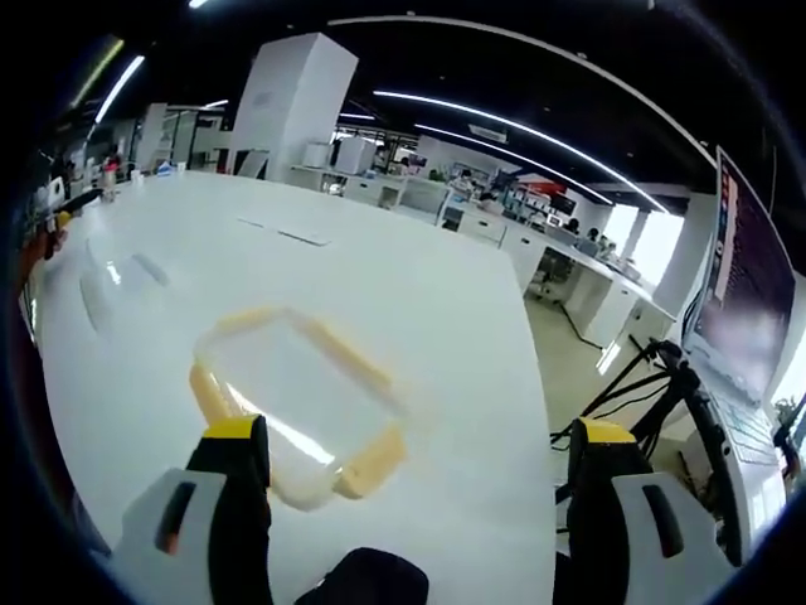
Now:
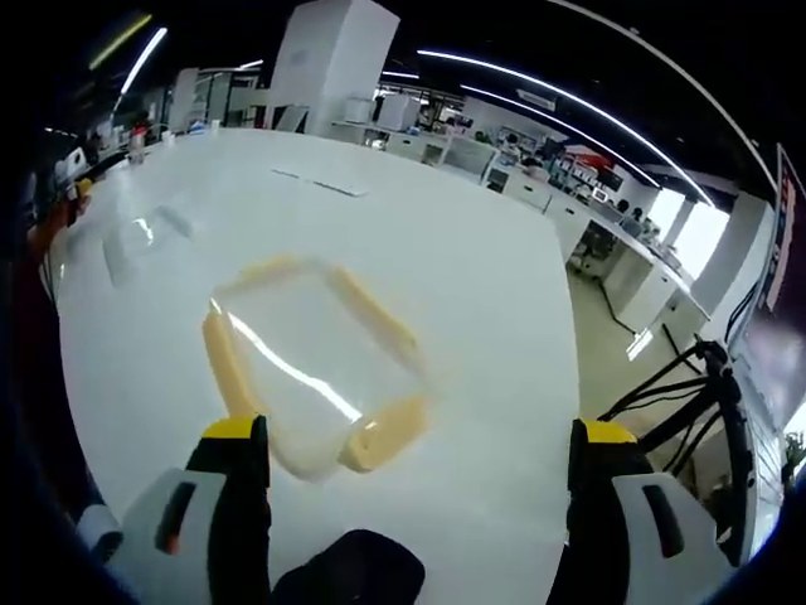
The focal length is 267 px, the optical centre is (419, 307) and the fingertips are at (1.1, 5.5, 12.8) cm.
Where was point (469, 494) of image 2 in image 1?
[457, 511]
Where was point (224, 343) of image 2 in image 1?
[213, 393]
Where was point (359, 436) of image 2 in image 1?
[349, 465]
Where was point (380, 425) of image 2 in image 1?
[368, 455]
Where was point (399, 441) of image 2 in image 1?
[386, 468]
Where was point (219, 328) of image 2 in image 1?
[206, 380]
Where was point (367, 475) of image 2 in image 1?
[359, 501]
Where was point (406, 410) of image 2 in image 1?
[389, 440]
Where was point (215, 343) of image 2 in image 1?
[204, 393]
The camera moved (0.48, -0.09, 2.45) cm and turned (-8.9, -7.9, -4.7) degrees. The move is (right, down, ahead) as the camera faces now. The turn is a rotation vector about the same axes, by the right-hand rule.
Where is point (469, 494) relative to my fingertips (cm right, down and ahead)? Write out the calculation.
In image 1: (457, 511)
Lens distortion: too large to triangulate
Depth by eye ≈ 15.2 cm
Right of the camera ≈ 3.5 cm
Down from the camera ≈ 13.2 cm
From the fingertips = (right, down, depth) - fingertips = (3.5, 13.2, 15.2) - (1.1, 5.5, 12.8) = (2.4, 7.7, 2.4) cm
Would closing now pinch that exact spot? no
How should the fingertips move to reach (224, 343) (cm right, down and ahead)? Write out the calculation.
In image 1: (213, 393)
Lens distortion: too large to triangulate
Depth by eye ≈ 17.4 cm
Right of the camera ≈ -15.9 cm
Down from the camera ≈ 2.9 cm
From the fingertips = (right, down, depth) - fingertips = (-15.9, 2.9, 17.4) - (1.1, 5.5, 12.8) = (-17.0, -2.6, 4.6) cm
Would closing now pinch that exact spot? no
